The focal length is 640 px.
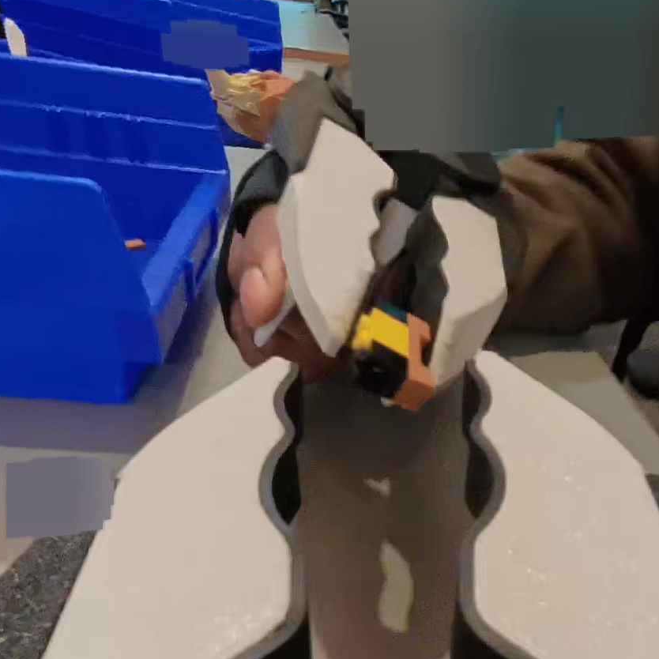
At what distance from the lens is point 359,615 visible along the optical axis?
200mm

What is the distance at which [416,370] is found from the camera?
5.55 inches

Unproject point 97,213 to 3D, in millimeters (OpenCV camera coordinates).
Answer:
(-79, -38, 237)

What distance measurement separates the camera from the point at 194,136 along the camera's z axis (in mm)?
424

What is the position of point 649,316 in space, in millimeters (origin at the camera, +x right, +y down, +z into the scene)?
(220, -7, 421)

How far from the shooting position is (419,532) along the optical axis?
0.23 meters

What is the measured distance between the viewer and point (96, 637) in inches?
2.71

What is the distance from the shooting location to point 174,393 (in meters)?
0.30

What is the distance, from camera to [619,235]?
385 millimetres

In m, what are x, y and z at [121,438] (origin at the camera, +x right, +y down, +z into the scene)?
(-0.086, 0.048, 0.273)

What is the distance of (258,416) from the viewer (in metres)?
0.11

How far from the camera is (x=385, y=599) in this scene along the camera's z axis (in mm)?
207
